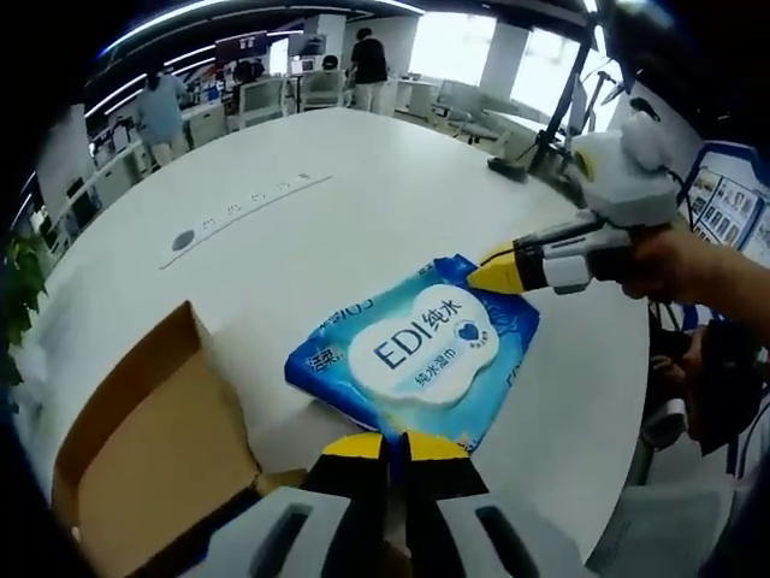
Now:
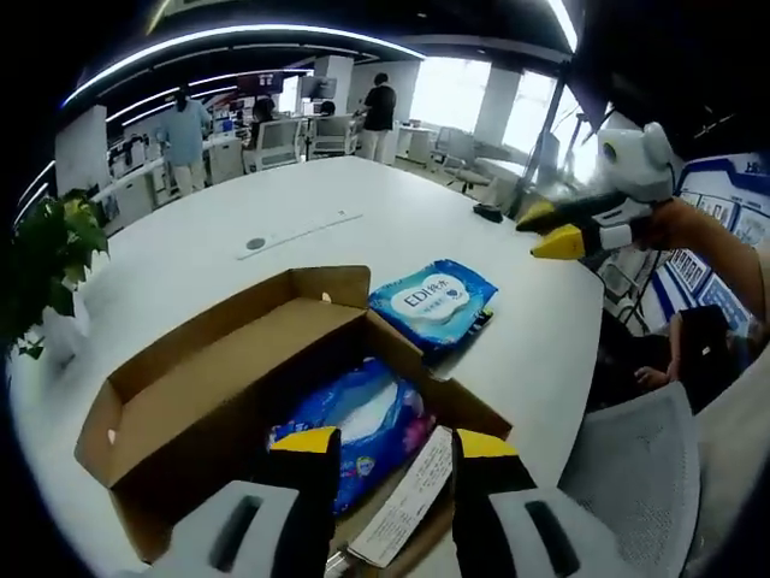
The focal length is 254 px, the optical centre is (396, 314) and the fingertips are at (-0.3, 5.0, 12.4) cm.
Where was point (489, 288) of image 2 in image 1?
[528, 316]
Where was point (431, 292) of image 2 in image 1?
[430, 330]
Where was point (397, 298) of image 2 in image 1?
[361, 344]
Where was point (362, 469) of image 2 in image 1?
out of view
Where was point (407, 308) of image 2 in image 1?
[381, 375]
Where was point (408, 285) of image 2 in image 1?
[384, 312]
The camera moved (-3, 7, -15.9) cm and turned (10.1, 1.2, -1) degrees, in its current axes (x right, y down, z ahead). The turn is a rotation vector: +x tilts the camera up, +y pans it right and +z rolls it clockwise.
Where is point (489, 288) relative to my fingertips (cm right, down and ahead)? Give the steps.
Same point in image 1: (528, 316)
Lens distortion: small
With the camera's turn undone = (528, 316) rotated by (-10.1, -1.2, 1) degrees = (523, 363)
Parallax in y = 363 − 288 = 75 px
Pixels from centre = 363 − 314 = 49 px
Depth = (focal length × move down − pixels from centre × move ahead) ÷ parallax = (254 × 7 − 49 × (-15.9)) ÷ 75 = (1778 − (-779.1)) ÷ 75 = 2557.1 ÷ 75 = 34.1 cm
Right of the camera ≈ 13.0 cm
Down from the camera ≈ -3.6 cm
Offset = (right, down, depth) − fingertips = (13.0, -3.6, 34.1) − (-0.3, 5.0, 12.4) = (13.3, -8.6, 21.7) cm
Between the fingers? no
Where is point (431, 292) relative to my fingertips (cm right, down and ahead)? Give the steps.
Same point in image 1: (430, 330)
Lens distortion: small
With the camera's turn undone = (430, 330) rotated by (-10.1, -1.2, 1) degrees = (425, 376)
Parallax in y = 376 − 292 = 84 px
Pixels from centre = 376 − 314 = 62 px
Depth = (focal length × move down − pixels from centre × move ahead) ÷ parallax = (254 × 7 − 62 × (-15.9)) ÷ 84 = (1778 − (-985.8)) ÷ 84 = 2763.8 ÷ 84 = 32.9 cm
Right of the camera = (x − centre x) × depth ÷ focal length = (431 − 396) × 32.9 ÷ 254 = 4.5 cm
Down from the camera = (y − centre y) × depth ÷ focal length = (292 − 314) × 32.9 ÷ 254 = -2.8 cm
Offset = (right, down, depth) − fingertips = (4.5, -2.8, 32.9) − (-0.3, 5.0, 12.4) = (4.8, -7.8, 20.5) cm
Between the fingers? no
